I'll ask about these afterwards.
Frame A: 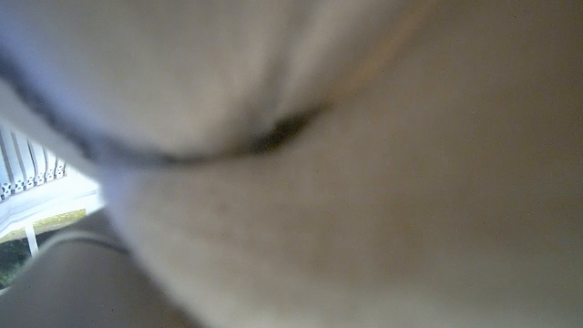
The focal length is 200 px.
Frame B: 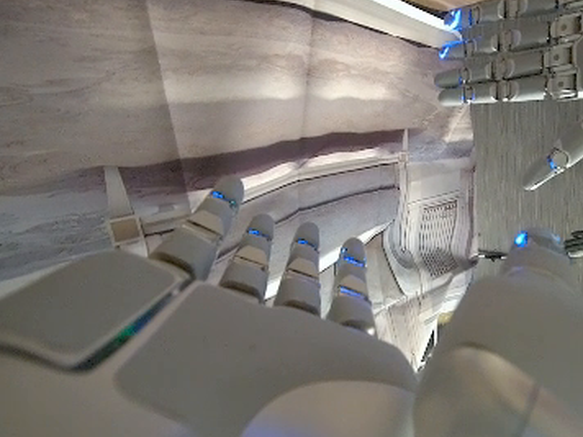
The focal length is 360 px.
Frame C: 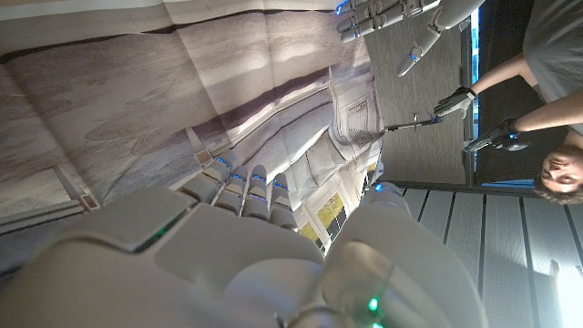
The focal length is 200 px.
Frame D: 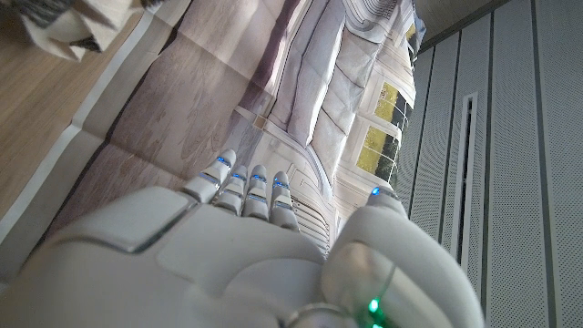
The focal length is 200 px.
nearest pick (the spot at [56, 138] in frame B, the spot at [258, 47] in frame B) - the spot at [56, 138] in frame B
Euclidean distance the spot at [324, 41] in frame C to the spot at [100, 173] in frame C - 0.723 m
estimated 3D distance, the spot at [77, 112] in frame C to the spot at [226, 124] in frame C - 0.228 m
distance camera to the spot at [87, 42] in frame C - 0.317 m
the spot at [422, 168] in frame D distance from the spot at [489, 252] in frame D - 0.554 m
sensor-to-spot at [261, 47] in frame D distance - 0.463 m
